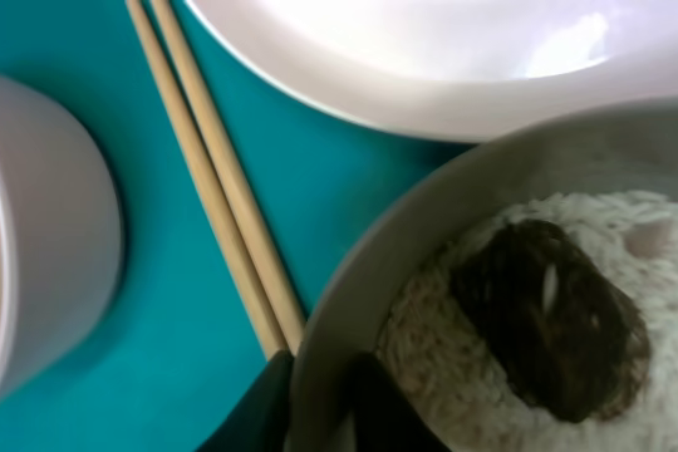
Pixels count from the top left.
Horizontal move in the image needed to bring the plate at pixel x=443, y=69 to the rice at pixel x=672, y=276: right.
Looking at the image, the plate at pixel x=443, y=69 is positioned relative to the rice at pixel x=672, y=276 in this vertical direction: up.
